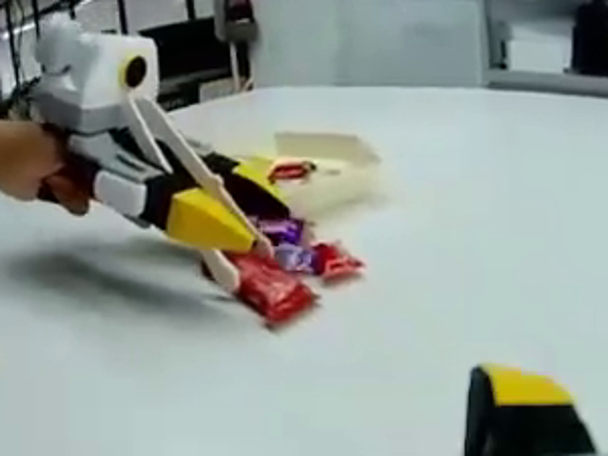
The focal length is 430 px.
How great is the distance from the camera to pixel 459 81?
2.416m

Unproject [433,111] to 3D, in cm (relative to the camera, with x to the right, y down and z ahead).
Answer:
(26.2, -21.8, 78.9)

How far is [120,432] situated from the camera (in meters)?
0.159

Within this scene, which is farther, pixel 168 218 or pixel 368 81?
pixel 368 81

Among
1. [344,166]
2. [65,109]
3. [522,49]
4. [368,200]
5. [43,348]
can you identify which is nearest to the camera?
[43,348]

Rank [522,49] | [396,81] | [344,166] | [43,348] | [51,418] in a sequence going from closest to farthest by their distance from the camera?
[51,418], [43,348], [344,166], [522,49], [396,81]

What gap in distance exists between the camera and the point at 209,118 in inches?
34.79

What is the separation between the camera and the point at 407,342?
21.5 cm

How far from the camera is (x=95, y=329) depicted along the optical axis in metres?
0.226

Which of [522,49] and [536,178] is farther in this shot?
[522,49]

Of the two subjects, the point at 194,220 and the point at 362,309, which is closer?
the point at 194,220

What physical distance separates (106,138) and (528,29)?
259.1cm

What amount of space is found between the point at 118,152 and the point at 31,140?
8.0 centimetres

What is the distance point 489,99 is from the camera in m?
0.889

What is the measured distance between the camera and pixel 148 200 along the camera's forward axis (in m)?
0.222

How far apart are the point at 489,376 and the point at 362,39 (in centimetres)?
272.4

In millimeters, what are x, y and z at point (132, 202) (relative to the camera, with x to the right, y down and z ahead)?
(-96, -13, 223)

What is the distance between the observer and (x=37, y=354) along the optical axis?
0.200 meters

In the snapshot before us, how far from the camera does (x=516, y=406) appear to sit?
0.087 m

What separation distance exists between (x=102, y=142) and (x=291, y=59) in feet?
8.534

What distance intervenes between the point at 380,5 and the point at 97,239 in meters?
2.572

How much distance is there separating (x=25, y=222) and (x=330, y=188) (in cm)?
31.5

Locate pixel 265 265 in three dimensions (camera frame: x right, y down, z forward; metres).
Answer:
(-0.023, 0.023, 0.262)
